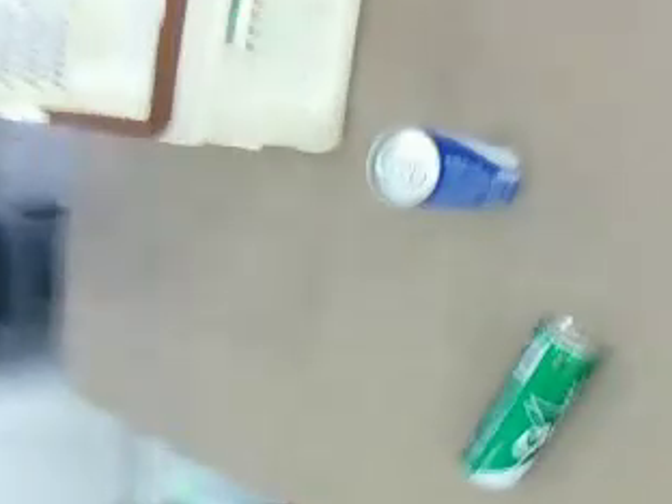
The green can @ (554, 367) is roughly 46 millimetres across.
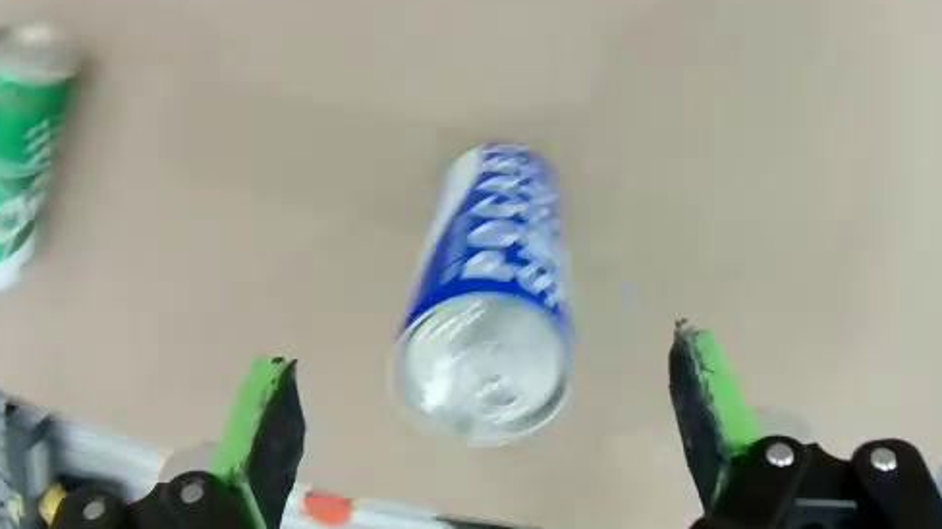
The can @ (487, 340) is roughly 45 millimetres across.
